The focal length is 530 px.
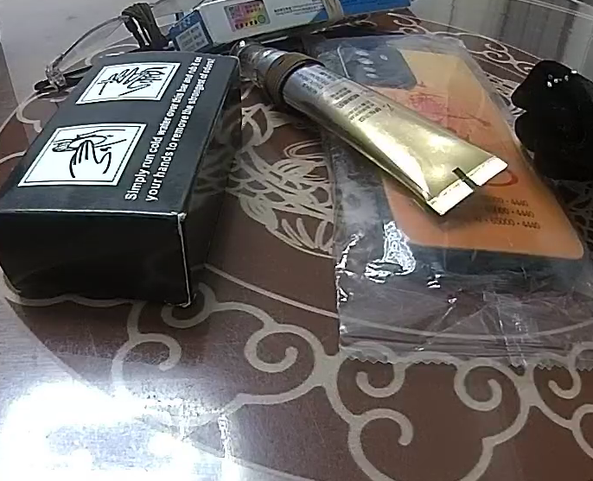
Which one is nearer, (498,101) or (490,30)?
(498,101)

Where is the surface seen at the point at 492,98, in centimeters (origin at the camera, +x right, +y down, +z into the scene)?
(9.9, -7.5, 25.3)

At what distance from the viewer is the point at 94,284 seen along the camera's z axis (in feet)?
0.492

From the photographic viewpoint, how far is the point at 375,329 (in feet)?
0.494

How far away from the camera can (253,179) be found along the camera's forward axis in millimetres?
202

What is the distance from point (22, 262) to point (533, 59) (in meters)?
0.350

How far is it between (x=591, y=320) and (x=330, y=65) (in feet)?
0.557

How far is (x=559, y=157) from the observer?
187mm

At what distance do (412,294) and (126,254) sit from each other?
84 millimetres

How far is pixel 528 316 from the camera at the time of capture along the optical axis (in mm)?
160

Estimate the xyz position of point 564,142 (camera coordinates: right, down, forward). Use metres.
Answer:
(0.100, -0.041, 0.182)

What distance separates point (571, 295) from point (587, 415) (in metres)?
0.047

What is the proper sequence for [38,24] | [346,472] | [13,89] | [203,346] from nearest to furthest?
[346,472]
[203,346]
[13,89]
[38,24]

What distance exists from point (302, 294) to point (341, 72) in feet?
0.456

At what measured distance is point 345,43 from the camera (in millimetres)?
281

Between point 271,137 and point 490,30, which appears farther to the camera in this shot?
point 490,30

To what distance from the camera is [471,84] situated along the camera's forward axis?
261 mm

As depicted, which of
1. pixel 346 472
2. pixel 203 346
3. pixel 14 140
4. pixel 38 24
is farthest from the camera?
pixel 38 24

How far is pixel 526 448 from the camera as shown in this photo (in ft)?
0.420

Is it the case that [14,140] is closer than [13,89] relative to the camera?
Yes

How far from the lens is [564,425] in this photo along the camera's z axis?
134mm

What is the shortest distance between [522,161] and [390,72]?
8.4cm

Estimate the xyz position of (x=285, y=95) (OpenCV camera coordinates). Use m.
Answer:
(-0.004, -0.063, 0.226)
